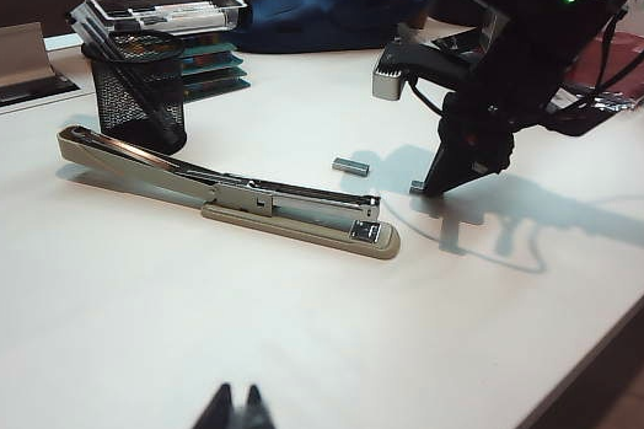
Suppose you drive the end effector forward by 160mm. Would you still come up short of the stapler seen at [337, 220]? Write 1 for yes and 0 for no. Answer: 1
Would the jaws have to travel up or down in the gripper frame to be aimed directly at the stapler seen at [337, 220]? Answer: Down
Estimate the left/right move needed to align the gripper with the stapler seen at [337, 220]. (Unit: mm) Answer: Right: 42mm
